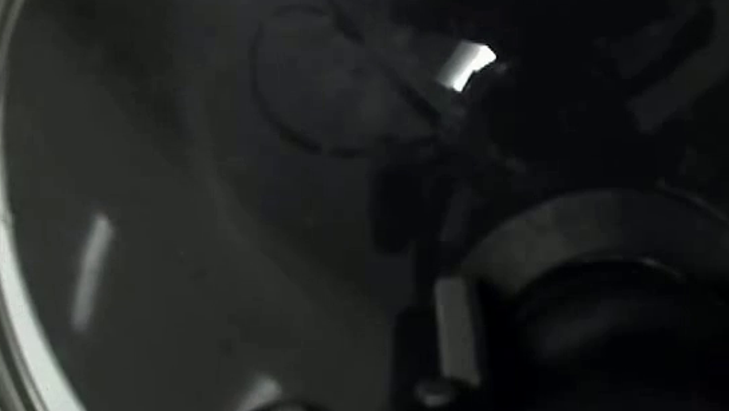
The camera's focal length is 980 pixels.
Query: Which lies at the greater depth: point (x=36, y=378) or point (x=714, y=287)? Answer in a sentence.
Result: Point (x=36, y=378) lies farther out.
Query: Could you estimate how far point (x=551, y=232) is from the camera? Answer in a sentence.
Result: It's 16.2 cm away.
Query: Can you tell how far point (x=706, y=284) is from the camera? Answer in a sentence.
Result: The depth is 15.3 cm.
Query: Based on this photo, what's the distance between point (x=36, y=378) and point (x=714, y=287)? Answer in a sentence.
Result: It's about 14.1 cm.
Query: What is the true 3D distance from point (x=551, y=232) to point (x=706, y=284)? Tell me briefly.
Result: 2.6 cm or so.
